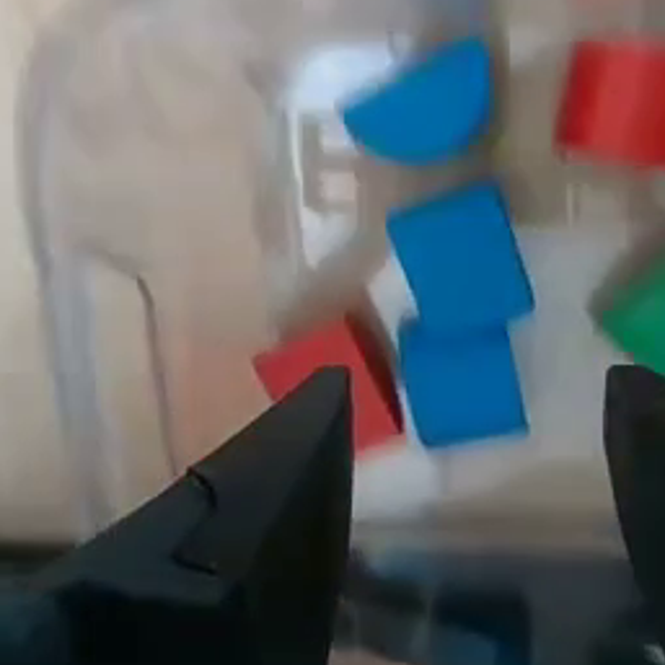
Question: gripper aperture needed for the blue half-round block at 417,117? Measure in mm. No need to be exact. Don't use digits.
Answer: twenty-three millimetres

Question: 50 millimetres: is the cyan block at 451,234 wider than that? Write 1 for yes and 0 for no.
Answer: 0

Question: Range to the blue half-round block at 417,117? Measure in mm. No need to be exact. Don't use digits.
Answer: one hundred ninety-nine millimetres

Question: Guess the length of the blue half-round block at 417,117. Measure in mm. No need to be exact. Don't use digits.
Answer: thirty-four millimetres

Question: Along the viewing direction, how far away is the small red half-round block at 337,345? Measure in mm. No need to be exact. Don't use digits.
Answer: two hundred nineteen millimetres

